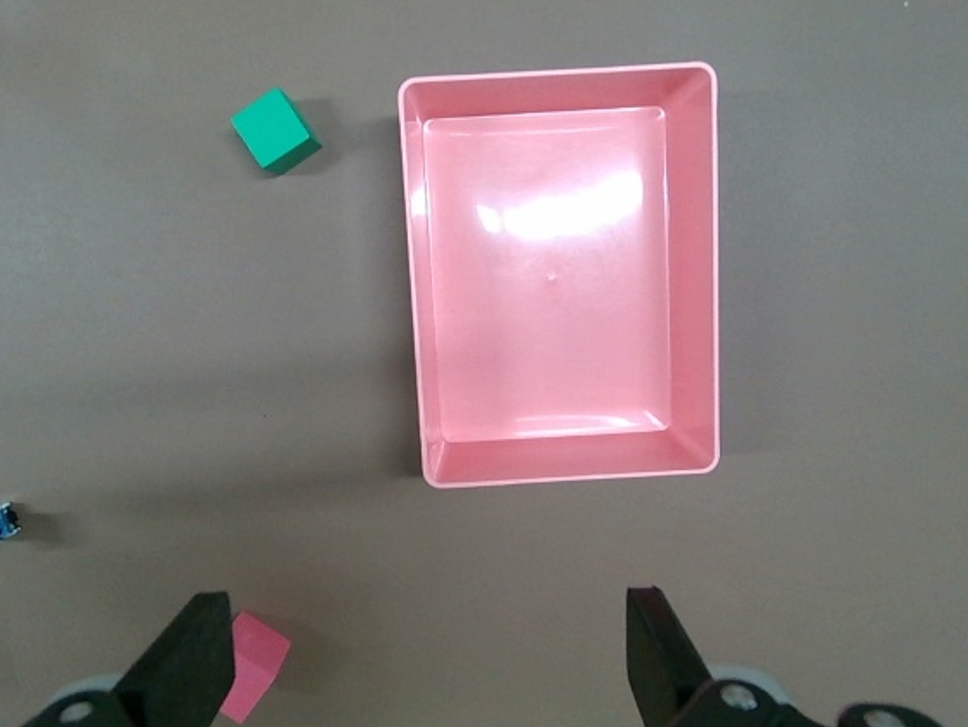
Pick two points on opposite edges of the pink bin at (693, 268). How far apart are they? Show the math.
Physical span ≈ 32.5 cm
Opposite edges: (556, 72), (578, 479)
Apparent span = sqrt((578 - 556)^2 + (479 - 72)^2) = 408 px
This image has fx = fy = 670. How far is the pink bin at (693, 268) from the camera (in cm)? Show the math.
Distance = focal length * physical span / apparent span = 670 * 32.5 / 408 = 53.4 cm
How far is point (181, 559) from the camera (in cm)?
66.4
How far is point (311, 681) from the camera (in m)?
0.682
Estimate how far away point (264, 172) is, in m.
0.610
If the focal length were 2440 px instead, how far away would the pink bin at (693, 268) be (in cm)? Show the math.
Distance = focal length * physical span / apparent span = 2440 * 32.5 / 408 = 194.4 cm
